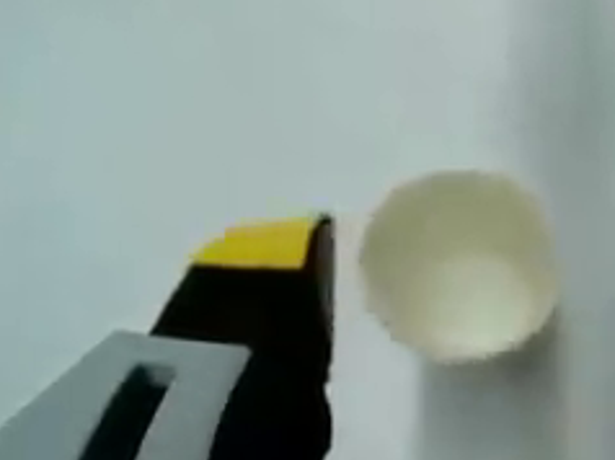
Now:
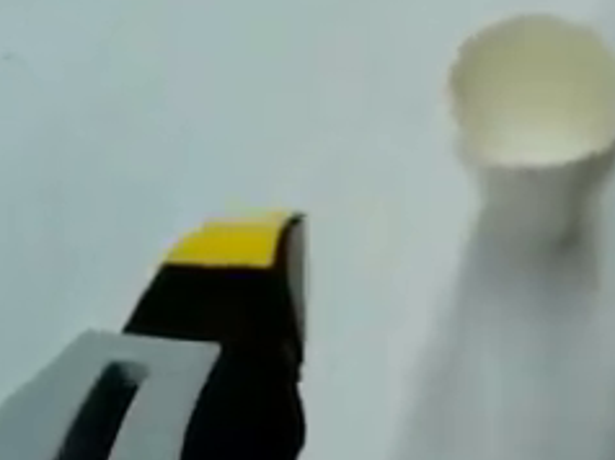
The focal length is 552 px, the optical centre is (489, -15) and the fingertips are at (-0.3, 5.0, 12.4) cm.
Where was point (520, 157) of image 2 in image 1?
[456, 347]
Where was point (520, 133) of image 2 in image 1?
[451, 319]
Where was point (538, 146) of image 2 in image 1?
[473, 330]
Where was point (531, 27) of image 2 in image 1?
[445, 198]
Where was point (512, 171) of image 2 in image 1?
[452, 368]
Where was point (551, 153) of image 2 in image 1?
[488, 336]
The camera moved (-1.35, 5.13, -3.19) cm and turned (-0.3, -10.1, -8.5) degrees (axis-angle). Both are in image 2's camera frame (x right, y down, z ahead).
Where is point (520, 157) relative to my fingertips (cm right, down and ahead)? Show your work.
Same point in image 1: (456, 347)
Lens distortion: too large to triangulate
Depth by eye ≈ 19.5 cm
Right of the camera ≈ 1.1 cm
Down from the camera ≈ 6.3 cm
From the fingertips = (right, down, depth) - fingertips = (1.1, 6.3, 19.5) - (-0.3, 5.0, 12.4) = (1.4, 1.3, 7.1) cm
Between the fingers? no
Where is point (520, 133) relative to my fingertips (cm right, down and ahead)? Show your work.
Same point in image 1: (451, 319)
Lens distortion: too large to triangulate
Depth by eye ≈ 20.2 cm
Right of the camera ≈ 1.2 cm
Down from the camera ≈ 5.6 cm
From the fingertips = (right, down, depth) - fingertips = (1.2, 5.6, 20.2) - (-0.3, 5.0, 12.4) = (1.5, 0.6, 7.8) cm
Between the fingers? no
